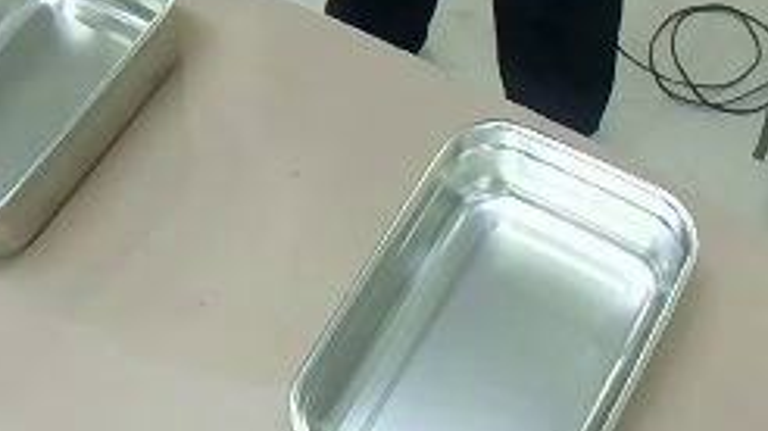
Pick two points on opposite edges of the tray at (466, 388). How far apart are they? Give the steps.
Real size ≈ 13.3 cm
Edge pixels: (368, 266), (626, 399)
Apparent size = √((626 - 368)² + (399 - 266)²) = 290 px
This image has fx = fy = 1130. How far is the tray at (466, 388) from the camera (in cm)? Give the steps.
Depth = focal length × real size / apparent size = 1130 × 13.3 / 290 = 51.8 cm
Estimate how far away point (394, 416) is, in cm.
52.1
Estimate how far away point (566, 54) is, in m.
1.31
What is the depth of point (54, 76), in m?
0.63
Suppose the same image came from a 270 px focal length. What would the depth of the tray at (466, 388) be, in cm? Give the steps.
Depth = focal length × real size / apparent size = 270 × 13.3 / 290 = 12.4 cm
